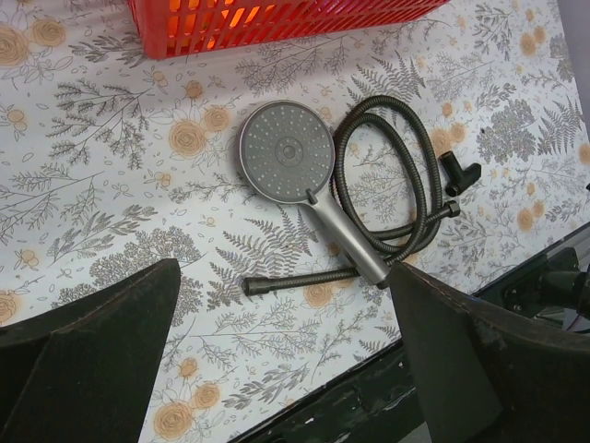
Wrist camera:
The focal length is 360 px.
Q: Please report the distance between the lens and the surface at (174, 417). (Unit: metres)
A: 0.385 metres.
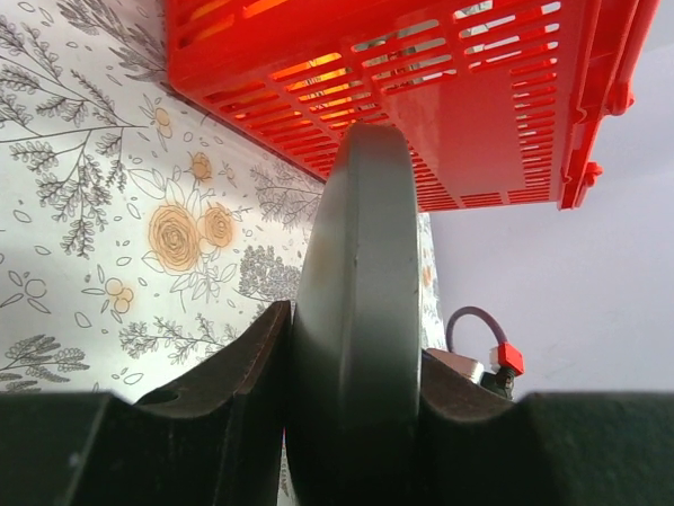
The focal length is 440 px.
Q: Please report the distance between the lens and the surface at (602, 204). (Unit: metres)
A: 0.838 metres.
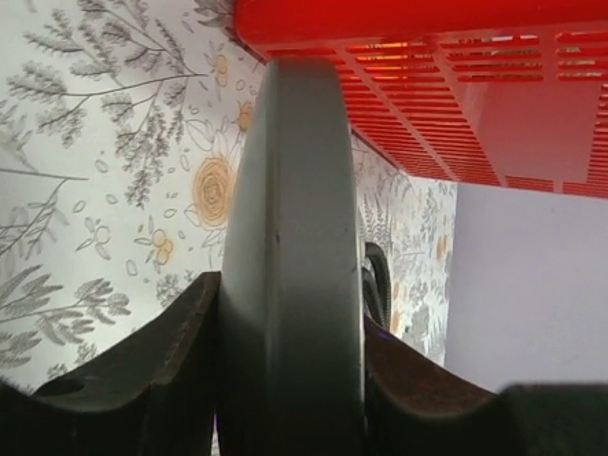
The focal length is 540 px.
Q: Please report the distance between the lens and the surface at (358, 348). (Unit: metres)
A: 0.080 metres.
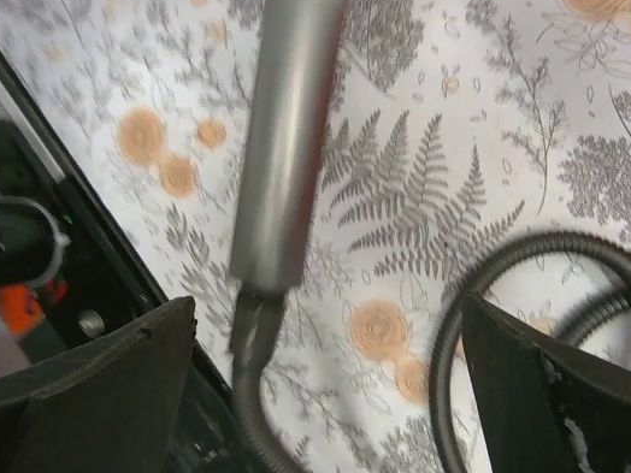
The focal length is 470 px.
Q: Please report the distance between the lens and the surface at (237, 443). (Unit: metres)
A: 0.341 metres.
